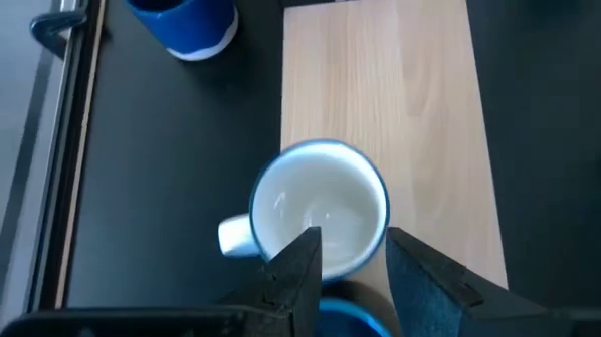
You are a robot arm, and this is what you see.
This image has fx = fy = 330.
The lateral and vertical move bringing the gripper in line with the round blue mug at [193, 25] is 16 centimetres to the left and 10 centimetres up.
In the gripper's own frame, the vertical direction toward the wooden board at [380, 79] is up.
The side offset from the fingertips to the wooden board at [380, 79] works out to 4 centimetres to the right.
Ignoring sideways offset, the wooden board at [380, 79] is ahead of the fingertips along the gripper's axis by 24 centimetres.
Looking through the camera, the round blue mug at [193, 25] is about 35 centimetres away.
